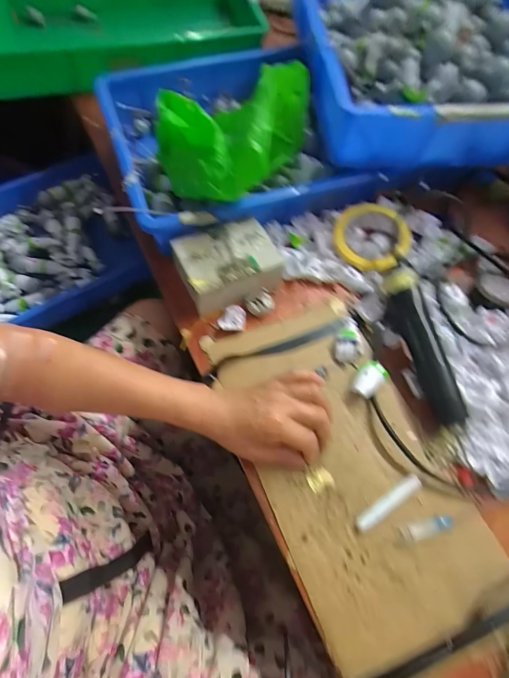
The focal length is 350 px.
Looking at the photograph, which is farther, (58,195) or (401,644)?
(58,195)

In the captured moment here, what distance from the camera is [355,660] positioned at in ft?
0.975

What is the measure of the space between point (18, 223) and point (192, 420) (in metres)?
0.691

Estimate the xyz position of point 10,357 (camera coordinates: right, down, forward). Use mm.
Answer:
(-225, 17, 301)

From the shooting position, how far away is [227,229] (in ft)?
1.518

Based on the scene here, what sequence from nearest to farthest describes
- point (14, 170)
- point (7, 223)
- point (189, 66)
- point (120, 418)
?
point (120, 418)
point (189, 66)
point (7, 223)
point (14, 170)

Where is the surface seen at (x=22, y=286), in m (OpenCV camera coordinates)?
(-0.478, -0.107, 0.678)

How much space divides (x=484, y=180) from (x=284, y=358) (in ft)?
1.574

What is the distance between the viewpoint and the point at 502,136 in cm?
46.1

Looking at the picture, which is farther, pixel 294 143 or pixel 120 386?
pixel 294 143

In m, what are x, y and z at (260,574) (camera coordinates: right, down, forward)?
(0.006, 0.351, 0.507)

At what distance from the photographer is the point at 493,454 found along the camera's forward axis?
15.21 inches

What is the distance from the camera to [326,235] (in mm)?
517

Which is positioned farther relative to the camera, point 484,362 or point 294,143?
point 294,143

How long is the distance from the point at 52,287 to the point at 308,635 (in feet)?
2.342

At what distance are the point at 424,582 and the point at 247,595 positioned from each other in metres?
0.265

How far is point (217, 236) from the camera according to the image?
0.462m

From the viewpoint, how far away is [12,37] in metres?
0.806

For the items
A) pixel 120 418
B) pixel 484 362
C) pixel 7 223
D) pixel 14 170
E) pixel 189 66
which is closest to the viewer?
pixel 484 362

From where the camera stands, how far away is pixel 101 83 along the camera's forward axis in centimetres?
57.3

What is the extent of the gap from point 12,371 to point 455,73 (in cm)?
66.2

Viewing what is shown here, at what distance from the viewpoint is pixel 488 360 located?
44.1cm

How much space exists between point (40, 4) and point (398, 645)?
134.3cm
